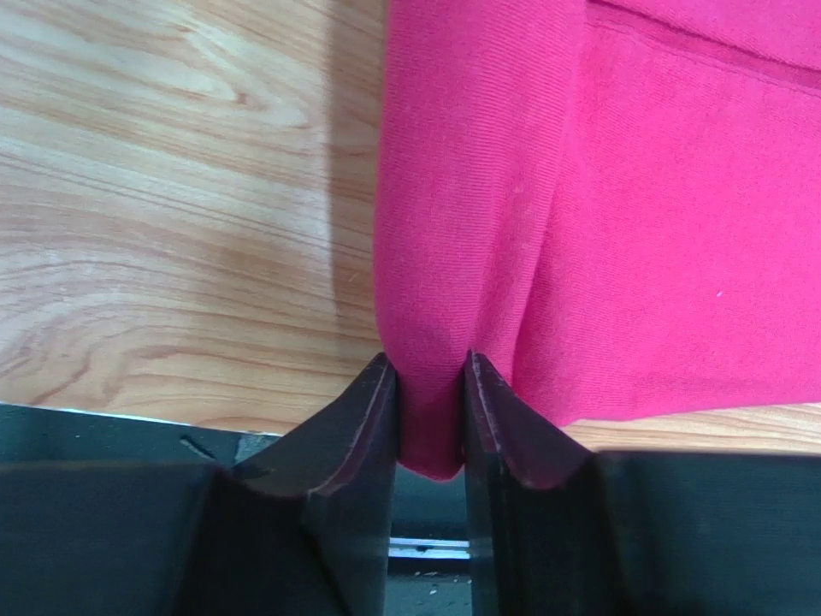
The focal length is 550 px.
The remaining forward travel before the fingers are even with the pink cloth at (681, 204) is 5.4 cm.
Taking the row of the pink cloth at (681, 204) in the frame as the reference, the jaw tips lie below it.
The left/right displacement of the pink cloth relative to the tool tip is 8.0 cm right.
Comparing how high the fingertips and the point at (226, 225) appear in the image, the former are lower.
